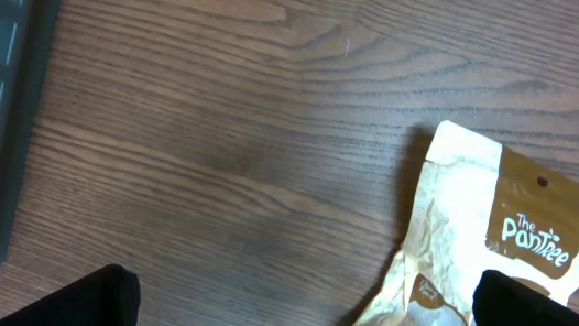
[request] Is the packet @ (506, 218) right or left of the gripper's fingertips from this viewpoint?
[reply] right
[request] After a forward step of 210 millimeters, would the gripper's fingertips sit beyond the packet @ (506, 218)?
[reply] yes
